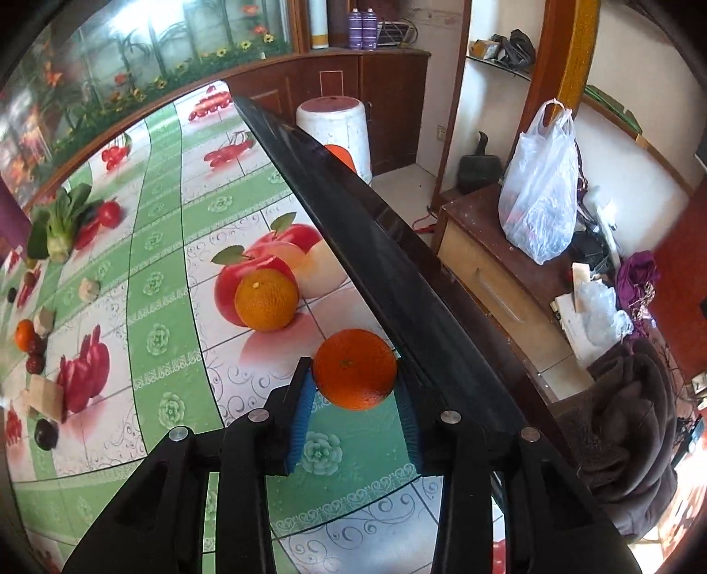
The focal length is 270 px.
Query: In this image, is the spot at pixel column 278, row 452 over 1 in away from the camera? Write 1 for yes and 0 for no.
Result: 1
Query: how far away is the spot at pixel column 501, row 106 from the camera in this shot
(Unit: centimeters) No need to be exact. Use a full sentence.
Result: The camera sees the spot at pixel column 501, row 106 at a depth of 75 cm.
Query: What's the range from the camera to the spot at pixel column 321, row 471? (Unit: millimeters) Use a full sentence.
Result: Along the camera's viewing axis, the spot at pixel column 321, row 471 is 103 mm out.
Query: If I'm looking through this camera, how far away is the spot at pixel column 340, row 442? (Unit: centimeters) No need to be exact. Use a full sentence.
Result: Seen from the camera, the spot at pixel column 340, row 442 lies at a depth of 11 cm.
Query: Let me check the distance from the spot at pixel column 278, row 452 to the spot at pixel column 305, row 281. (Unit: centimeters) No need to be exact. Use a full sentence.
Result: The segment joining the spot at pixel column 278, row 452 and the spot at pixel column 305, row 281 has a length of 10 cm.
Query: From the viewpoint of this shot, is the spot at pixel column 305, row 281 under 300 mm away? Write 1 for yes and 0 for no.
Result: 1
